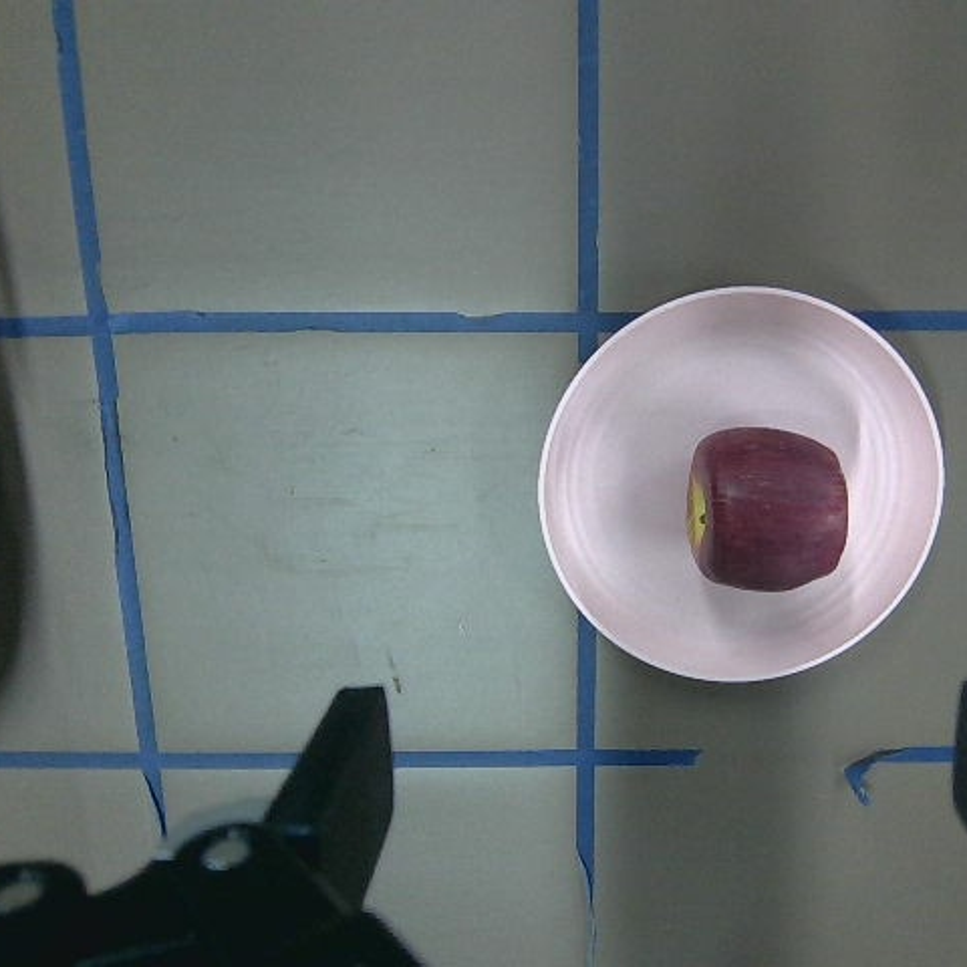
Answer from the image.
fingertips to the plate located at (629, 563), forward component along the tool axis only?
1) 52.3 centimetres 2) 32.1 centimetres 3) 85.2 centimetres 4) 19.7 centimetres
2) 32.1 centimetres
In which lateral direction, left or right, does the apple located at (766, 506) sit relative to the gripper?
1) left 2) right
2) right
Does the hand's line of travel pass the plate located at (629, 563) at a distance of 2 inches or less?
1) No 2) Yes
1) No
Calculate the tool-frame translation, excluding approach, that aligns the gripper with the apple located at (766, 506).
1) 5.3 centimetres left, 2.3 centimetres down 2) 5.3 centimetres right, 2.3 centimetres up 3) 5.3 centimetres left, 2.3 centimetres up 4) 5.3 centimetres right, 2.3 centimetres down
4) 5.3 centimetres right, 2.3 centimetres down
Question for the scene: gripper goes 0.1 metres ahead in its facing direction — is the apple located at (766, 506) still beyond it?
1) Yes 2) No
1) Yes
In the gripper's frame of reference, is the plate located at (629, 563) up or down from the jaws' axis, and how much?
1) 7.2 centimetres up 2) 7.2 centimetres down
2) 7.2 centimetres down
